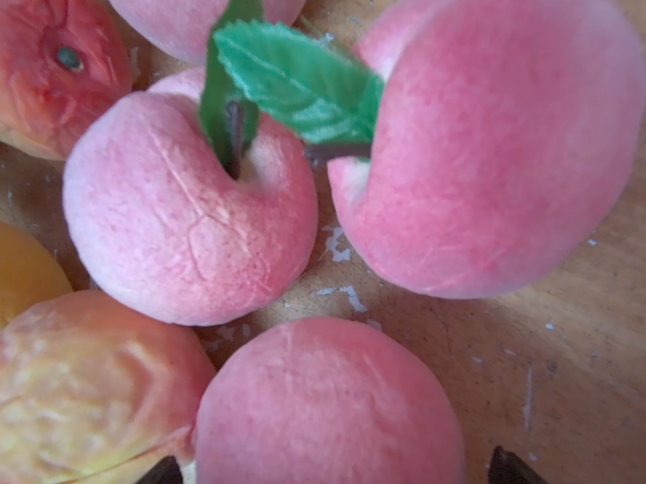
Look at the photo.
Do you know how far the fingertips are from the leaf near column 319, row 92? roughly 3.7 inches
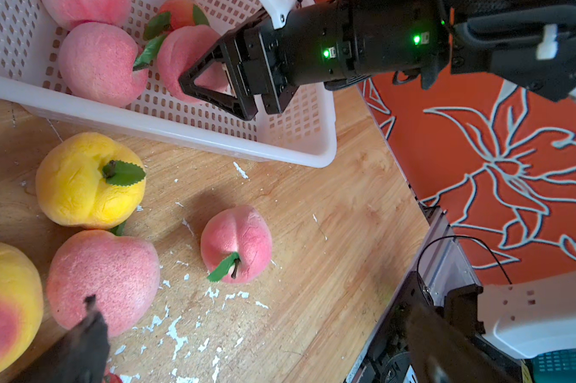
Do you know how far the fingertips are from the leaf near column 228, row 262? roughly 7.2 inches
